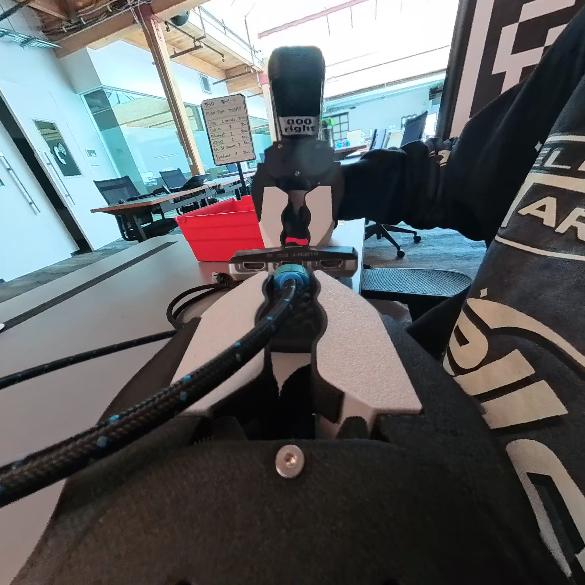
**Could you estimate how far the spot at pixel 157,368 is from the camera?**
0.07 m

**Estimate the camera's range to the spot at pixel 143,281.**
0.51 m

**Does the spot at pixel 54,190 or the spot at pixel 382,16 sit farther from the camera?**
The spot at pixel 382,16

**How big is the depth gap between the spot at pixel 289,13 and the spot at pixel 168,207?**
2.30 m

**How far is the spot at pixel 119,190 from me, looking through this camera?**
2.80 m

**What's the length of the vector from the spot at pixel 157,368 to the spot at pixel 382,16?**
7.27 m

